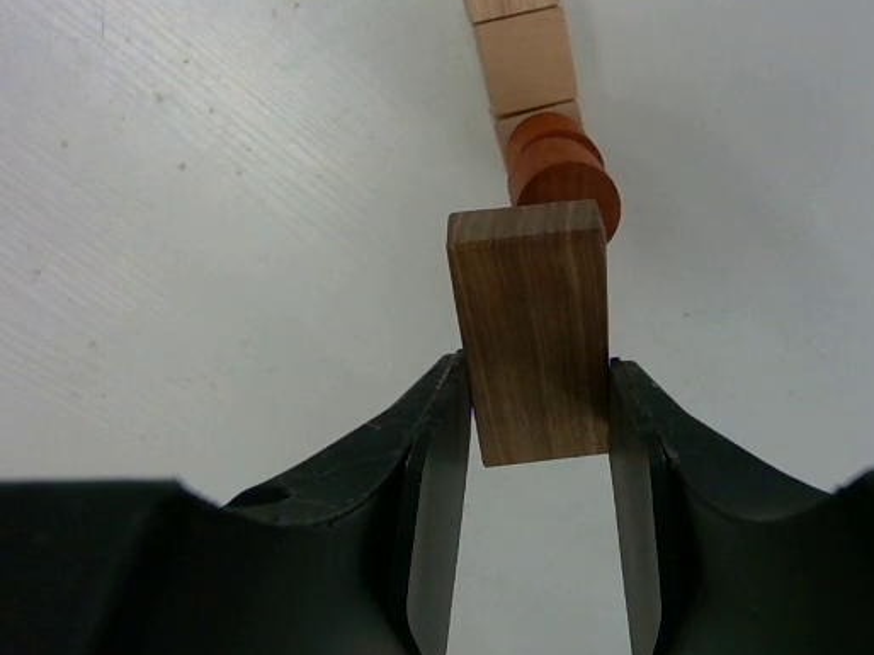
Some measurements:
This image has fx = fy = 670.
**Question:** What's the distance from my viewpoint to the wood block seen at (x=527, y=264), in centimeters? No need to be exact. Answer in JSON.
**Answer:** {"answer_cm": 13}

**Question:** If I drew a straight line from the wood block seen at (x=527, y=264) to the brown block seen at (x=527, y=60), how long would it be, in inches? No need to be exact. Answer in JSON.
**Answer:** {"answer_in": 5}

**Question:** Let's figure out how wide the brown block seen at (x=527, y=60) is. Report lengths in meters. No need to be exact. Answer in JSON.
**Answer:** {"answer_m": 0.03}

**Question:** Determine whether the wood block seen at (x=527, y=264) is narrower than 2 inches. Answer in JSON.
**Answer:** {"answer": true}

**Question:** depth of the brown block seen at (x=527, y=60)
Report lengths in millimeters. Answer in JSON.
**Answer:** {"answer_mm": 219}

